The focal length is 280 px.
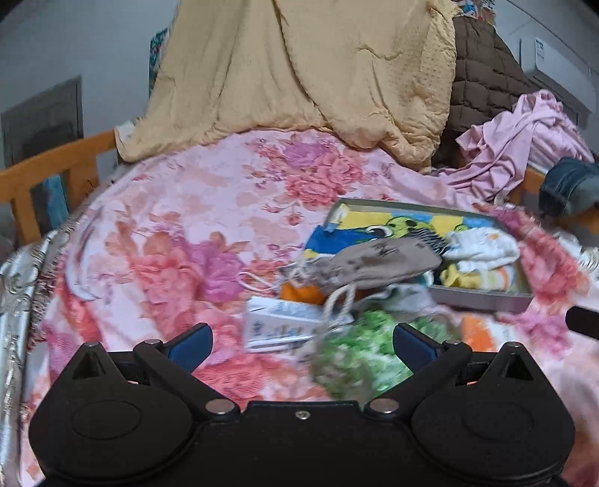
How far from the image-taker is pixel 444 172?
0.694m

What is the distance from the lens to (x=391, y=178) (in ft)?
2.267

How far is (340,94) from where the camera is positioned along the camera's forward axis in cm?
84.1

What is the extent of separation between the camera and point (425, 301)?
27.8 centimetres

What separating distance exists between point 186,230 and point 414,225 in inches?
16.34

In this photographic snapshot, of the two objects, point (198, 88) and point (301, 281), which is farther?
point (198, 88)

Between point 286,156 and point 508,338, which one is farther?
point 286,156

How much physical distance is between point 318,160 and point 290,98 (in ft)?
0.947

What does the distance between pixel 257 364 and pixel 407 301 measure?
6.47 inches

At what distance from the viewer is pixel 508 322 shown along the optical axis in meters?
0.300

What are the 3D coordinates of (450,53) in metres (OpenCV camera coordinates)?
(0.478, -0.662, 0.628)

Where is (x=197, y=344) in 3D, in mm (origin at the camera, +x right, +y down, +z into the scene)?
(-48, 39, 117)

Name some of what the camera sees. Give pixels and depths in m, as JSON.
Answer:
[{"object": "beige drawstring pouch", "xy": [378, 262], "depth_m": 0.272}, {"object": "grey shallow box", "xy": [483, 299], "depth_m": 0.319}, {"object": "white cloth", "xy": [483, 247], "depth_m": 0.359}, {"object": "white packet", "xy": [277, 326], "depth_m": 0.263}]

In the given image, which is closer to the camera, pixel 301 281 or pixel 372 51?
pixel 301 281

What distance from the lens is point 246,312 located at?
259mm

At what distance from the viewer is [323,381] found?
22.8cm

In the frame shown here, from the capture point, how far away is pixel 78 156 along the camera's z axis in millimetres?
465

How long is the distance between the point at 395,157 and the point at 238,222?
53.6 cm
